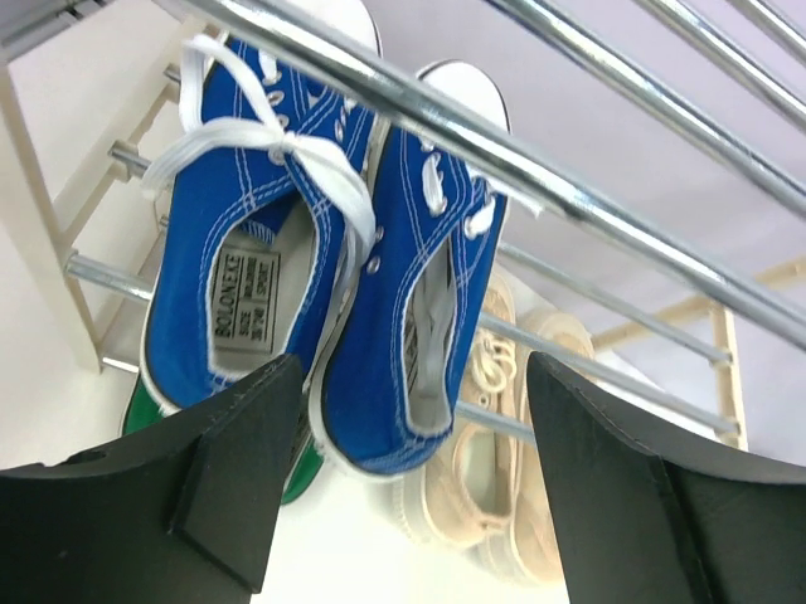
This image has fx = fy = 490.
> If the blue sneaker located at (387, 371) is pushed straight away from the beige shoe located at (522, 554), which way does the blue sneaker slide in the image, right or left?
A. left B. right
A. left
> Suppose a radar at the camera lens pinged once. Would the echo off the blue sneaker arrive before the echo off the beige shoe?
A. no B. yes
B. yes
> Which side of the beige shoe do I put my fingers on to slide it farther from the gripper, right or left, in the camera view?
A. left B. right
A. left
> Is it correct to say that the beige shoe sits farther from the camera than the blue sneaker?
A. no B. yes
B. yes
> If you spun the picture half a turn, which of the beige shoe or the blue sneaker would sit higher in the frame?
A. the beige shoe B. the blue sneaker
A. the beige shoe
